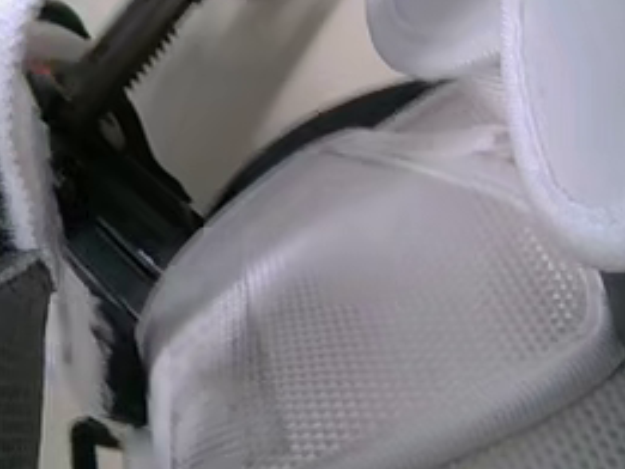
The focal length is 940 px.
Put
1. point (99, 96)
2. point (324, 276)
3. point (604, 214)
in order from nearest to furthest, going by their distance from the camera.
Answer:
point (604, 214)
point (324, 276)
point (99, 96)

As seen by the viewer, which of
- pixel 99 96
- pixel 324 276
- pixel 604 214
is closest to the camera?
pixel 604 214

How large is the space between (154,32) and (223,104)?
0.063m

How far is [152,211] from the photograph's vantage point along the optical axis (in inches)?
8.10

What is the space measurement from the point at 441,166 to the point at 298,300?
29 mm

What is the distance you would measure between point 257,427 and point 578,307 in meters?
0.038

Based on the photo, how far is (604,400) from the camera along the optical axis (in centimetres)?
9.4

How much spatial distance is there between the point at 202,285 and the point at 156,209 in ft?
0.220

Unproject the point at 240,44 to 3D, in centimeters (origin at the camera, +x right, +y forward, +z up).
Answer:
(-2.2, 28.0, 5.8)

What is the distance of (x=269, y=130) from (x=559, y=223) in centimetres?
17.0

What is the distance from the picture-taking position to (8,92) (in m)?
0.108

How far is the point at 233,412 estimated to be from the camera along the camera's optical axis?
0.114 m

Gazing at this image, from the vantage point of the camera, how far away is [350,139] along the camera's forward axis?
0.505 feet

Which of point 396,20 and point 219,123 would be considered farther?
point 219,123

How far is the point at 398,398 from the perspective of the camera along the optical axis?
0.102 meters

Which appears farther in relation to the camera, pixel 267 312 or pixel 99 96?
pixel 99 96

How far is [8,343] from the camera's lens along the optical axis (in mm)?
86

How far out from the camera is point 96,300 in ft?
0.651

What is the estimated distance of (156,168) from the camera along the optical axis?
22.1 cm

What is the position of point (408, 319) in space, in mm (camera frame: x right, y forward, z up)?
(11, 111, -10)

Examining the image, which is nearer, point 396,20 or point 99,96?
point 396,20

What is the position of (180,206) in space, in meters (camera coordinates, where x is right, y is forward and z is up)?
(-0.030, 0.210, 0.006)
